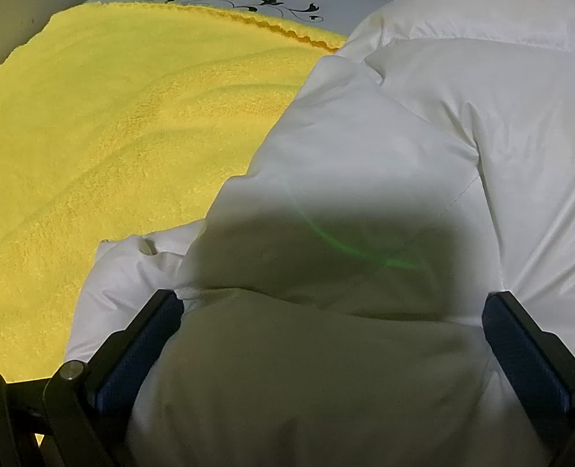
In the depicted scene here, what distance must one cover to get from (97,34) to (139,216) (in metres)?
0.236

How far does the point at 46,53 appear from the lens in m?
0.255

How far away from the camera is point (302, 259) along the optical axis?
124 mm

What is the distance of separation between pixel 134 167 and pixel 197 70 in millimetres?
89

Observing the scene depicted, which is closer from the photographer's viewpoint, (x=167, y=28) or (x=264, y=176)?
(x=264, y=176)

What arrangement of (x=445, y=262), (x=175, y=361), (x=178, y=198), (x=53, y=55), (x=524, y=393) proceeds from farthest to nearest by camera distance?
(x=53, y=55)
(x=178, y=198)
(x=445, y=262)
(x=175, y=361)
(x=524, y=393)

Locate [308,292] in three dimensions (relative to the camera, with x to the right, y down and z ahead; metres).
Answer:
(0.007, 0.020, 0.121)

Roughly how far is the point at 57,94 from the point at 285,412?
0.260 m

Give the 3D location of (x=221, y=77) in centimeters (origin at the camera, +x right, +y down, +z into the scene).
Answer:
(-4.5, -9.8, 21.1)

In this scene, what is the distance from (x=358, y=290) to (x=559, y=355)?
0.230ft

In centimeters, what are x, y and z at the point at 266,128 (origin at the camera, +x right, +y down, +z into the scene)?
(-1.2, -5.5, 18.2)

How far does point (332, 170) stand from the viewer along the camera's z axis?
0.426ft

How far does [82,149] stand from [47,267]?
0.076 m

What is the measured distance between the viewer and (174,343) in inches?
4.04

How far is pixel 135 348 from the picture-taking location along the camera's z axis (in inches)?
3.35

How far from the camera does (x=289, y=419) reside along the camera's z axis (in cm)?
8.9

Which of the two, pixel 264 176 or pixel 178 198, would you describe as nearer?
pixel 264 176

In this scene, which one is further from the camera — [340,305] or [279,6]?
[279,6]

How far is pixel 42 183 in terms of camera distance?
168mm

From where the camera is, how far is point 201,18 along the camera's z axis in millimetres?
265

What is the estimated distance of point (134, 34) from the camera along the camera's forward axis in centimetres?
25.6

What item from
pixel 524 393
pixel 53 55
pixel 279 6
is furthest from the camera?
pixel 279 6

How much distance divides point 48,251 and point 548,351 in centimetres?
19.4
